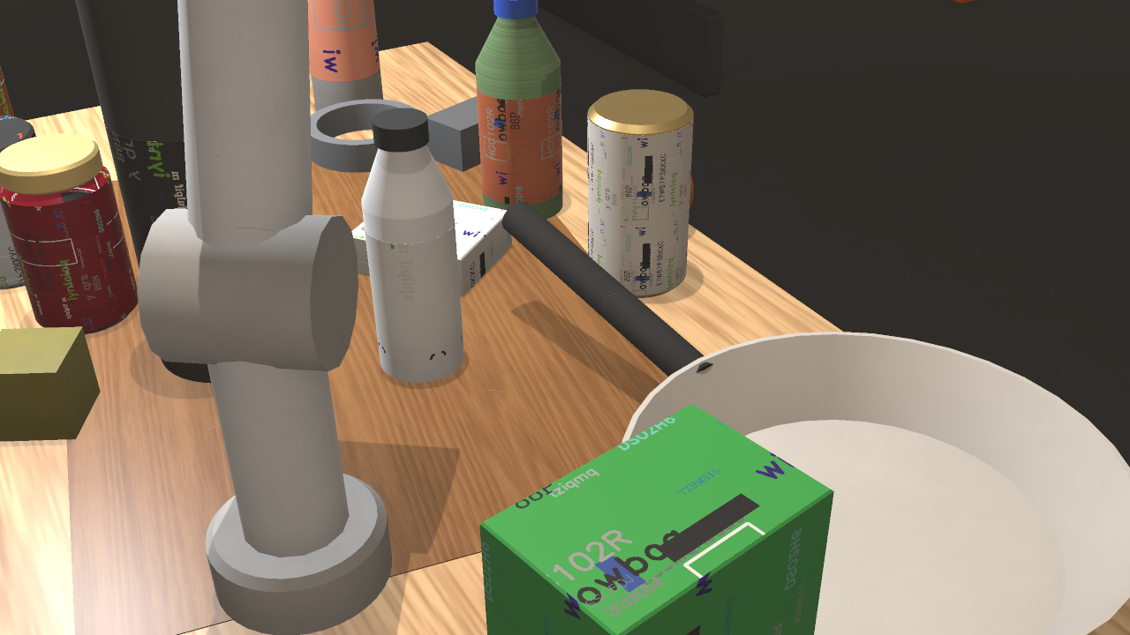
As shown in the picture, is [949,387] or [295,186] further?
[949,387]

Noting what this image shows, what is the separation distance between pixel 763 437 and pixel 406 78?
615 millimetres

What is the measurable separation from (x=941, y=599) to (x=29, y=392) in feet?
1.578

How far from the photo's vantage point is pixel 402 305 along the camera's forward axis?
67.3 cm

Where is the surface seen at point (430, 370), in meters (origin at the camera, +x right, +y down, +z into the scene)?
(-0.079, 0.031, 0.698)

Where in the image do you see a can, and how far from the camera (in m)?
(640, 188), 0.731 m

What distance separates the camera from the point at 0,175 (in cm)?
69.6

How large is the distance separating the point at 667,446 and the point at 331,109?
2.246 feet

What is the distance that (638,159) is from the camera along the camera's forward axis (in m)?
0.721

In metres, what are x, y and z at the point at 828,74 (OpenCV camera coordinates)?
(0.686, -0.633, 3.086)

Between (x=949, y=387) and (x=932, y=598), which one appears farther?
(x=949, y=387)

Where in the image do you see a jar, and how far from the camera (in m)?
[67,232], 0.707 m

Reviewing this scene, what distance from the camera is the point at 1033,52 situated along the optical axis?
320.3 cm

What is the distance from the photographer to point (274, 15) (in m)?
0.439

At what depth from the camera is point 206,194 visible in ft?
1.482

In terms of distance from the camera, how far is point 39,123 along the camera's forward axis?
104.4 cm

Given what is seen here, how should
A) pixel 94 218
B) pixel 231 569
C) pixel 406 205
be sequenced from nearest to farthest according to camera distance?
pixel 231 569 → pixel 406 205 → pixel 94 218

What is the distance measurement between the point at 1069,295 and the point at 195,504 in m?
1.890

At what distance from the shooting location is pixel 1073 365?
1.956 metres
